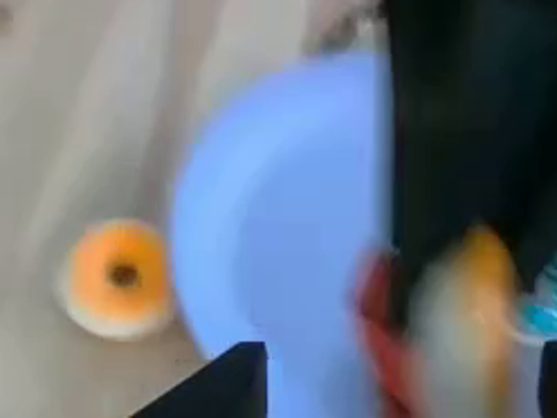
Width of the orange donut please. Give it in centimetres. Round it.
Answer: Roughly 4 cm.
